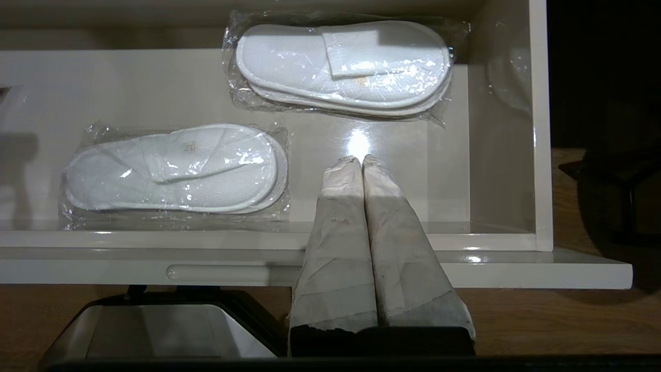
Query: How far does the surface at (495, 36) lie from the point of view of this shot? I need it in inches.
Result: around 14.0 in
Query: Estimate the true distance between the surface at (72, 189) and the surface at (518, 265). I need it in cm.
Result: around 48.4 cm
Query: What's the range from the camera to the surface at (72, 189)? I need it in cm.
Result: around 40.5 cm
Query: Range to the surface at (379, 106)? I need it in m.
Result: around 0.402 m
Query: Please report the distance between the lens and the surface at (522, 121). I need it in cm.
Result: around 30.6 cm
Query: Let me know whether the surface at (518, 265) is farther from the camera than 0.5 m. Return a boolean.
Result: false
